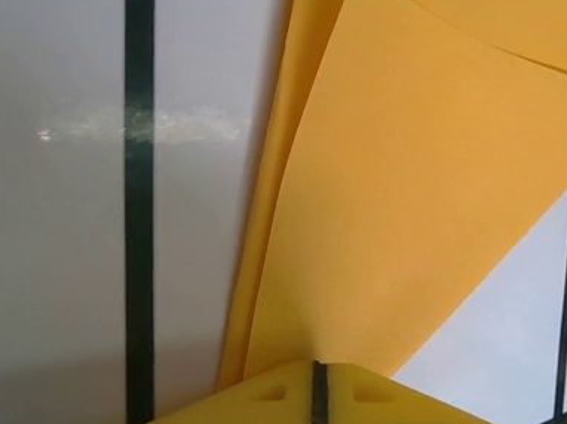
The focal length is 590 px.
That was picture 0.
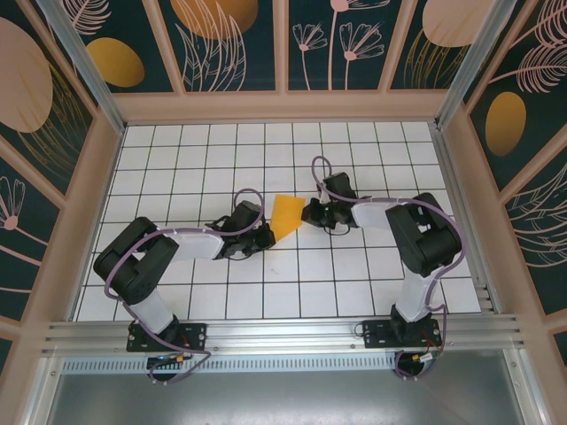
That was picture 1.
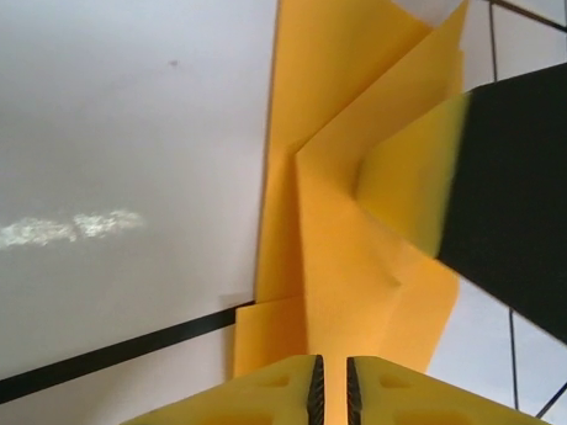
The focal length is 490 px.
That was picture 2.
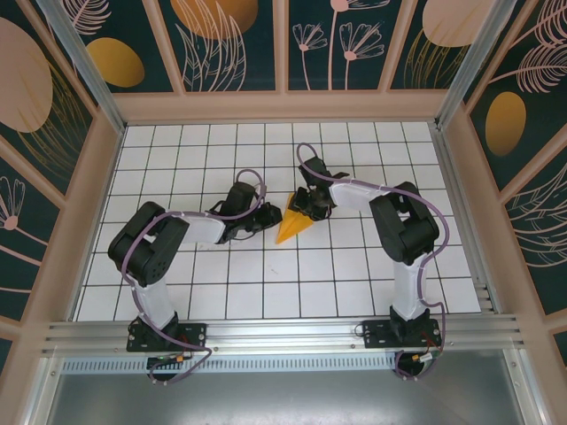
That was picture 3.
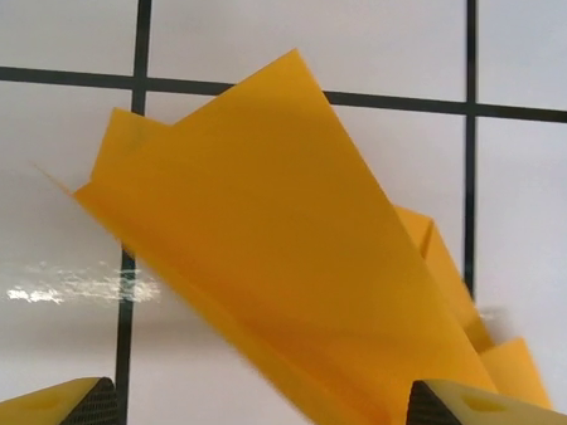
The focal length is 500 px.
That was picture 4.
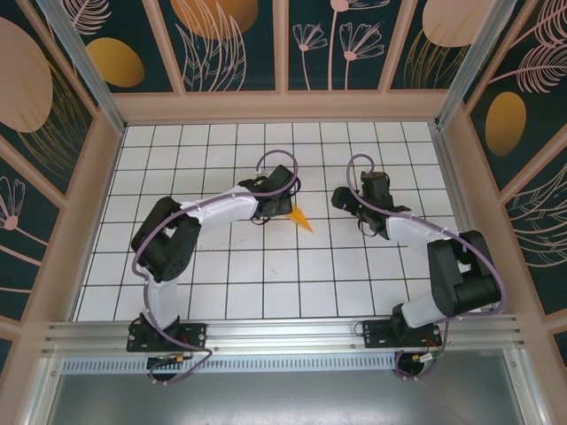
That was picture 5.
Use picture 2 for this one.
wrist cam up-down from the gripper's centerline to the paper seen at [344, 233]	0.1 cm up
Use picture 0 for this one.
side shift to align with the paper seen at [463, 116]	2.6 cm right
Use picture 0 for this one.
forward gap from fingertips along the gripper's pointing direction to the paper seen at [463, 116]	3.3 cm
